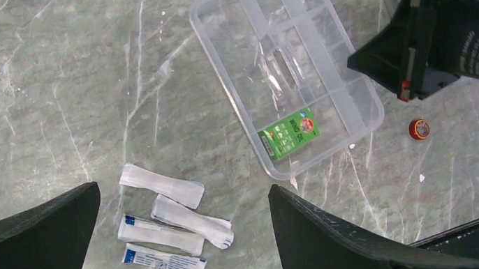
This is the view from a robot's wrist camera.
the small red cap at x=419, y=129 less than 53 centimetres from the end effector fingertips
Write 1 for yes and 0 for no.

1

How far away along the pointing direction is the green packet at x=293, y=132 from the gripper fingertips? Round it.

Around 14 centimetres.

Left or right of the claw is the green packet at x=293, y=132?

Right.

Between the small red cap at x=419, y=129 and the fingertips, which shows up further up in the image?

The small red cap at x=419, y=129.

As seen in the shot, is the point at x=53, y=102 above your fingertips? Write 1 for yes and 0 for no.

1.

